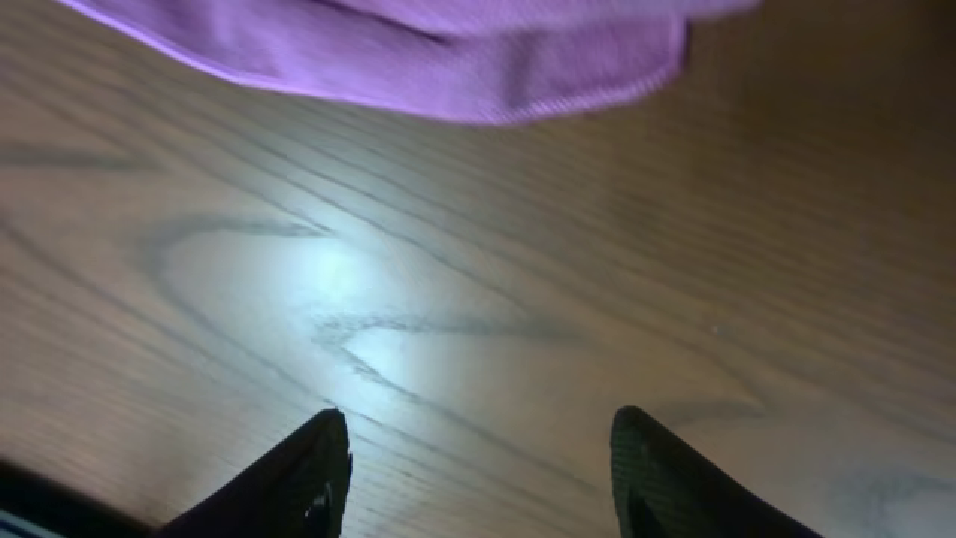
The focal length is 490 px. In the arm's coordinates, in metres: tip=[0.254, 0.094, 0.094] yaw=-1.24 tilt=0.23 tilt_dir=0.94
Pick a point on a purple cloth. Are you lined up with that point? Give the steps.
Purple cloth: at (463, 60)
Going straight down, the gripper lands at: (510, 289)
Error right in the picture ≈ -0.015 m
Error up in the picture ≈ 0.083 m
Picture right, in the arm's axes = (cos(yaw), sin(yaw)) = (cos(-1.24), sin(-1.24)) = (0.325, -0.946)
Picture up, in the arm's axes = (-sin(yaw), cos(yaw)) = (0.946, 0.325)
Move = error right · picture right + error up · picture up = -0.015 · (0.325, -0.946) + 0.083 · (0.946, 0.325) = (0.074, 0.041) m
New position = tip + move = (0.254, 0.094) + (0.074, 0.041) = (0.328, 0.135) m
Distance to move = √(0.074² + 0.041²) = 0.085 m
Lined up (within 0.02 m)? 0.085 ≥ 0.02, so no
